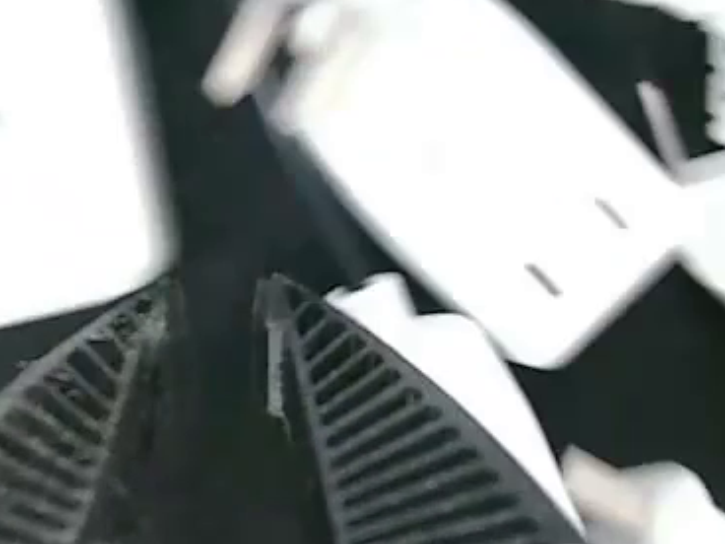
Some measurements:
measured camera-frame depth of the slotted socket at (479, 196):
12.1 centimeters
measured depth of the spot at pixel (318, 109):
11.9 centimeters
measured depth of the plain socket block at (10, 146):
10.7 centimeters
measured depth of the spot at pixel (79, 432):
9.8 centimeters
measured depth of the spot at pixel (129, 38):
12.4 centimeters
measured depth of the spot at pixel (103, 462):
9.5 centimeters
